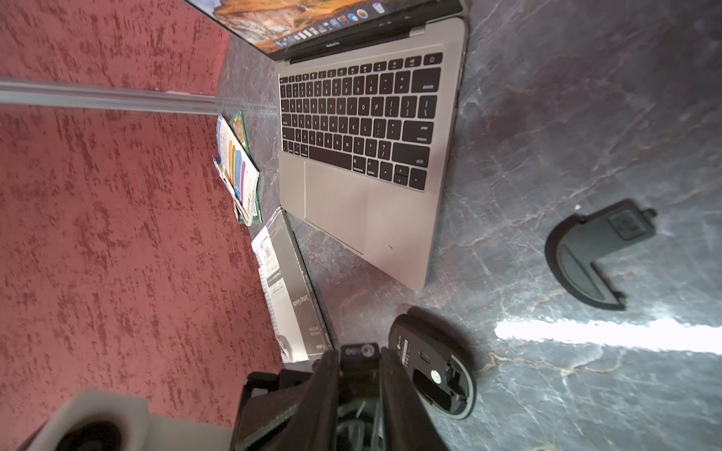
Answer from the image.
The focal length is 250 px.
how far is the hand from the curved black battery cover seen at x=585, y=238 at the finger tips
Reply in plain English.
Answer:
Straight-line range from the fingertips to the curved black battery cover seen at x=585, y=238: 15 cm.
how far to the laptop seen at x=369, y=60 from the fingertips
Reply in plain English.
Answer:
The straight-line distance between the gripper tips and the laptop seen at x=369, y=60 is 25 cm.
